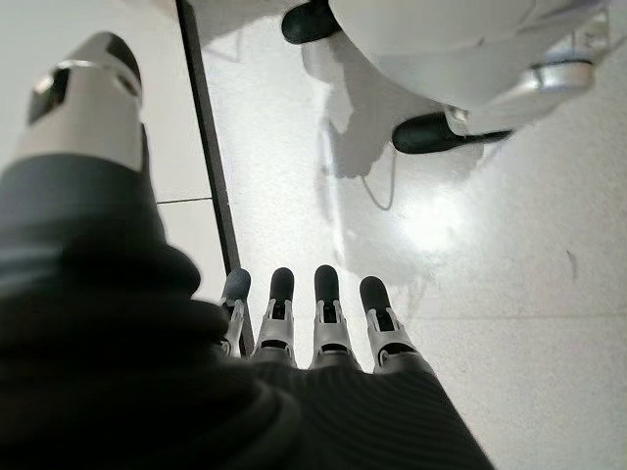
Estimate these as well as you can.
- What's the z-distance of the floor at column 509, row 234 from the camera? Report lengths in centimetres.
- 54.9 cm
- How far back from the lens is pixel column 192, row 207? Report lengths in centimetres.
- 56.6 cm
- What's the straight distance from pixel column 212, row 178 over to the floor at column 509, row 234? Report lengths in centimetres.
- 56.7 cm
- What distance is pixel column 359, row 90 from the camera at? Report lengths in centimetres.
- 60.0 cm
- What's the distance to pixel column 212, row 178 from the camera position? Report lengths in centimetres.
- 64.6 cm
